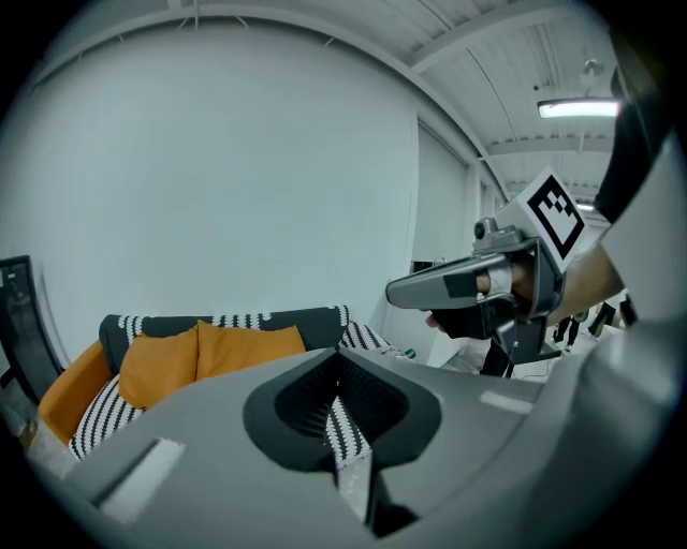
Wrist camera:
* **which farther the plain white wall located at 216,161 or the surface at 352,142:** surface at 352,142
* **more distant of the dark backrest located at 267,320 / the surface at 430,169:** surface at 430,169
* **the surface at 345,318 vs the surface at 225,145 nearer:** surface at 225,145
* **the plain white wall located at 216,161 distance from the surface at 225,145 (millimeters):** 98
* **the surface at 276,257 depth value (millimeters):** 810
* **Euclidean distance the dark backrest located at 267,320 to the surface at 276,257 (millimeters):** 333
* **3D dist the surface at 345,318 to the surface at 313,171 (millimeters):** 908
